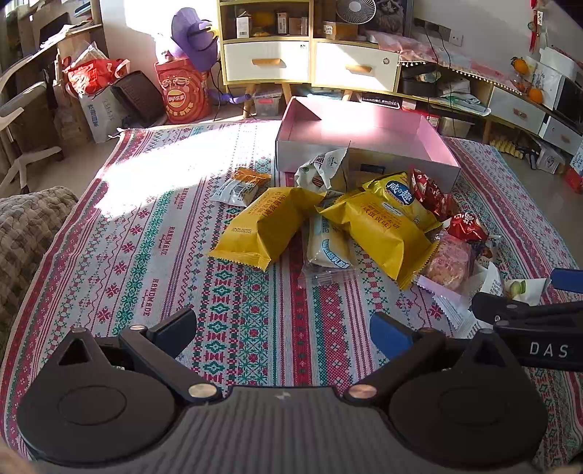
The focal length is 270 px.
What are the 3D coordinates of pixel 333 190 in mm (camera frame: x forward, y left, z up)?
(275, -52, 61)

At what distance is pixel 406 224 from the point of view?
8.72 inches

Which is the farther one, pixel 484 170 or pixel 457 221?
pixel 484 170

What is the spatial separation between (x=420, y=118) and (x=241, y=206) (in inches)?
14.98

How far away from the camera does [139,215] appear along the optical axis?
0.301 m

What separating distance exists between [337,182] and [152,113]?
1.314m

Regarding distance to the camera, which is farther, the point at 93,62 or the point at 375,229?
the point at 93,62

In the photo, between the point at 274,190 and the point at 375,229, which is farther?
the point at 274,190

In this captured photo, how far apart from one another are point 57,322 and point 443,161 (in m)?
0.532

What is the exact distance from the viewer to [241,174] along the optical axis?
13.38 inches

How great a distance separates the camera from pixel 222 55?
36.32 inches

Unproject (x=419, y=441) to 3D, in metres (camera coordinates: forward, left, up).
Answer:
(0.037, -0.026, -0.036)

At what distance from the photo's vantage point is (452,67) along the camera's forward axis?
84.4 centimetres

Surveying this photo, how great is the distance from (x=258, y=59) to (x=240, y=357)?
116.1 cm

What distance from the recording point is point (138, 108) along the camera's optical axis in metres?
1.079

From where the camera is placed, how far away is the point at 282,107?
1.184 metres

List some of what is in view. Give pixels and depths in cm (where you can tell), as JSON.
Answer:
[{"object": "yellow-and-white cabinet", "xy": [305, 62], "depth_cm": 94.7}, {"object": "empty pink box", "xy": [364, 128], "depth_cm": 44.5}, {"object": "chair", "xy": [29, 159]}, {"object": "cloth", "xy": [146, 226], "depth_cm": 28.8}, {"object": "knitted cushion", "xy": [26, 226]}, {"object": "red bag", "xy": [182, 95], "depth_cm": 109.3}]

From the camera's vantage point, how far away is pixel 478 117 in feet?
3.405
